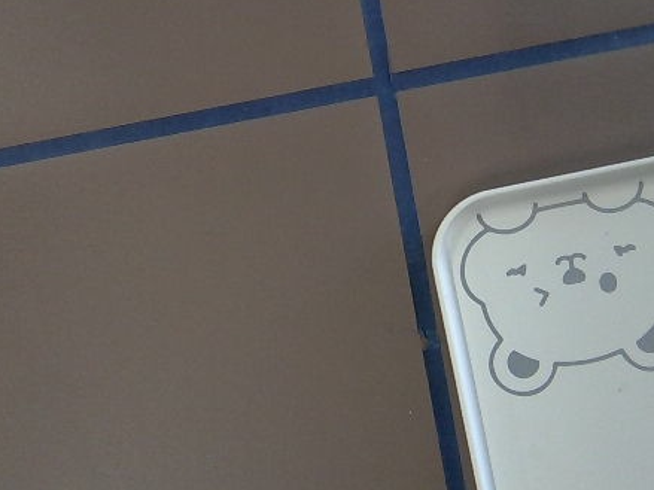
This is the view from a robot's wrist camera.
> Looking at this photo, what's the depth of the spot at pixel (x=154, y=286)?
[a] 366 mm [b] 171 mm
[a] 366 mm
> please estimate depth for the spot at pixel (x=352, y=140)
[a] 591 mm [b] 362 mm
[b] 362 mm
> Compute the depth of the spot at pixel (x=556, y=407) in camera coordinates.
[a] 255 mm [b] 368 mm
[b] 368 mm
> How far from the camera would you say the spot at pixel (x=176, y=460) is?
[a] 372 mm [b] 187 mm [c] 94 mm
[a] 372 mm
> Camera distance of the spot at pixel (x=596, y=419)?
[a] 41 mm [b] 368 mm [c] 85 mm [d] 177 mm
[b] 368 mm
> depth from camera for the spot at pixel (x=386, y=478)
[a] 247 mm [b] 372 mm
[b] 372 mm
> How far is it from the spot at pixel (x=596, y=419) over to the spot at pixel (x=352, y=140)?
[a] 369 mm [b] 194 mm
[b] 194 mm
